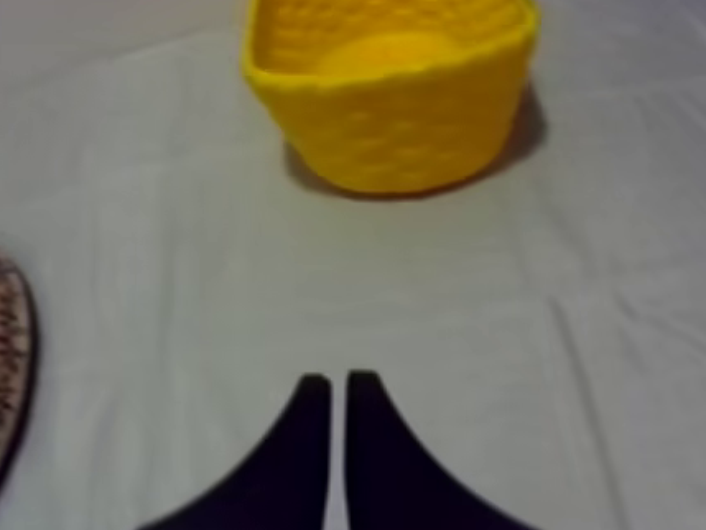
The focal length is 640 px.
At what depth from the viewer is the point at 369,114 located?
1.145ft

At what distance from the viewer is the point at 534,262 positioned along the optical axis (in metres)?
0.371

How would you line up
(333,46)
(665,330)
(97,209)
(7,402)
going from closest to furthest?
(665,330) < (7,402) < (97,209) < (333,46)

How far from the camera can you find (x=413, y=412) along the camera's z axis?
1.075 ft

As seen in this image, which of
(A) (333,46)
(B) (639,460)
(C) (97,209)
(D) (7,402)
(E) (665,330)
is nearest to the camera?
(B) (639,460)

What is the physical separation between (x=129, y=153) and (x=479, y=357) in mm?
336

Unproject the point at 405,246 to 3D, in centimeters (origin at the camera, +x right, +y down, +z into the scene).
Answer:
(3.3, -1.2, 39.6)

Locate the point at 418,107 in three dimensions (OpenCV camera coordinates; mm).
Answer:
(36, -87, 346)

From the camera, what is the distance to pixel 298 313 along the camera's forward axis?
14.89 inches

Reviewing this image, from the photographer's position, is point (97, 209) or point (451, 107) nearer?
point (451, 107)

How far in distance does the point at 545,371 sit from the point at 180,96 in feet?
1.295

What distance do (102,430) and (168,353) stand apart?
0.063 meters

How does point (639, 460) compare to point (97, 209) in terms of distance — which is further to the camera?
point (97, 209)

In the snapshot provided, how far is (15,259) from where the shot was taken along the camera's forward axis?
458 millimetres

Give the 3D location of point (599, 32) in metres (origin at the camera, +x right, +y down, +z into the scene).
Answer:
(0.216, -0.206, 0.506)

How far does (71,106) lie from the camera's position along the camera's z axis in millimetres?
576

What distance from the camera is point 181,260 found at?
42.2 centimetres

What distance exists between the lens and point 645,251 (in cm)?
36.2

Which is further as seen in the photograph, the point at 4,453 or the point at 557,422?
the point at 4,453

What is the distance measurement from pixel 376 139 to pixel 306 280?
0.314 ft

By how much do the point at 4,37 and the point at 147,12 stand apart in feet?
0.546

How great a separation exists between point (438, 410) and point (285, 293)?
0.397ft

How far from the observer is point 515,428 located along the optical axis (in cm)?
31.1
